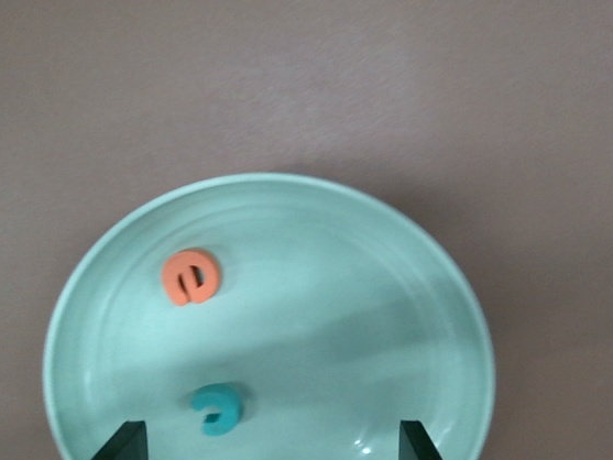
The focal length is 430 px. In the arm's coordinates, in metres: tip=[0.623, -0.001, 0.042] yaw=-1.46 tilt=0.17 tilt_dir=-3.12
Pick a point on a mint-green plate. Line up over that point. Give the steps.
Mint-green plate: at (346, 327)
Where the gripper would land: (281, 375)
Gap right in the picture: about 0.031 m
Gap up in the picture: about 0.024 m
Picture right, in the arm's axes = (cos(yaw), sin(yaw)) = (cos(-1.46), sin(-1.46)) = (0.111, -0.994)
Picture up, in the arm's axes = (-sin(yaw), cos(yaw)) = (0.994, 0.111)
Move = gap right * picture right + gap up * picture up = 0.031 * (0.111, -0.994) + 0.024 * (0.994, 0.111) = (0.027, -0.028) m
New position = tip + move = (0.623, -0.001) + (0.027, -0.028) = (0.650, -0.029) m
Distance to move = sqrt(0.027^2 + (-0.028)^2) = 0.039 m
Already lined up (within 0.02 m)? 0.039 >= 0.02, so no
